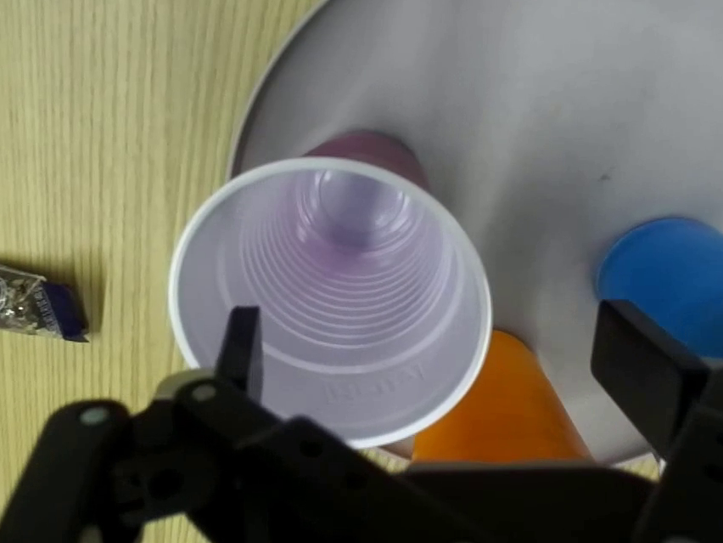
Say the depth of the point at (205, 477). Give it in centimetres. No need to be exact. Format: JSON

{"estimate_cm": 12}

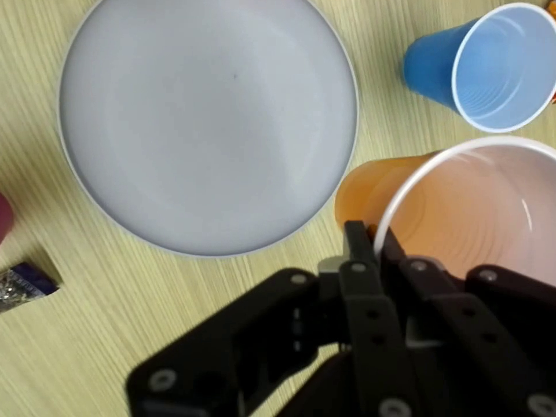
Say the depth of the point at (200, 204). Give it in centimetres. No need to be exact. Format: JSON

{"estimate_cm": 42}

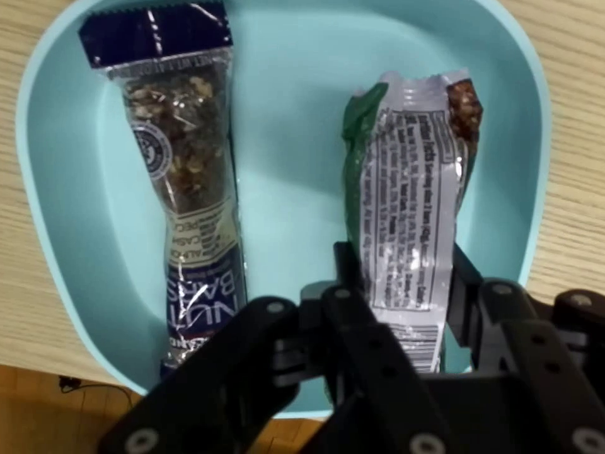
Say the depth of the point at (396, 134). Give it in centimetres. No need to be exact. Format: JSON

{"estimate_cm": 13}

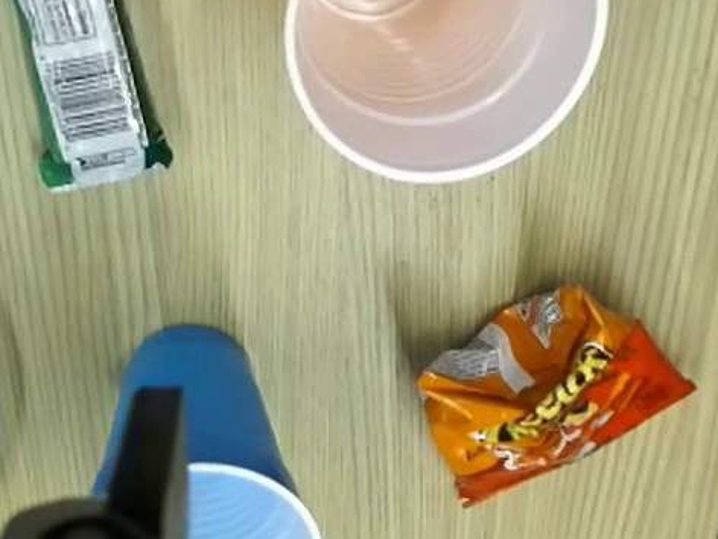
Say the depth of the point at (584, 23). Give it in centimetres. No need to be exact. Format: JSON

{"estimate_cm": 32}

